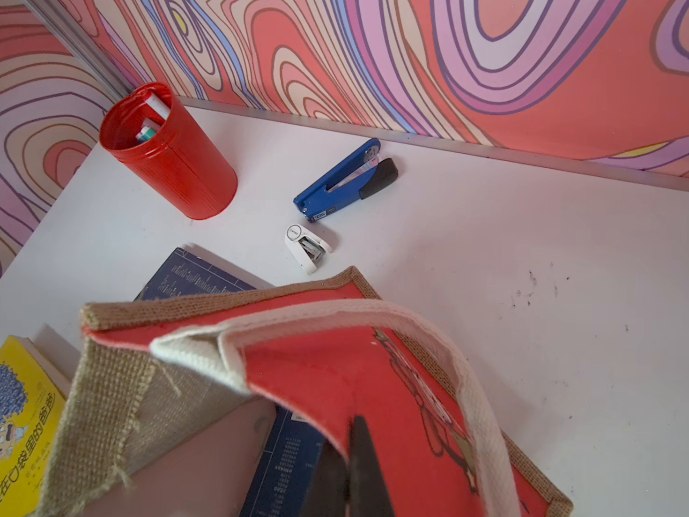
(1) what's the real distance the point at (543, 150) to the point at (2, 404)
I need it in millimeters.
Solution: Around 810 millimeters, point to point.
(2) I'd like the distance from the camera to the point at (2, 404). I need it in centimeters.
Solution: It's about 42.2 centimeters away.
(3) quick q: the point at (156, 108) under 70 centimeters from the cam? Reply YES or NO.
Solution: YES
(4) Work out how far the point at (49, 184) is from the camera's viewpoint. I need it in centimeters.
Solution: The camera is 64.4 centimeters from the point at (49, 184).
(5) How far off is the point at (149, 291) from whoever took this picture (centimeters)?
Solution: Looks like 45.0 centimeters.
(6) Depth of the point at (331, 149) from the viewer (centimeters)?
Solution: Close to 51.9 centimeters.
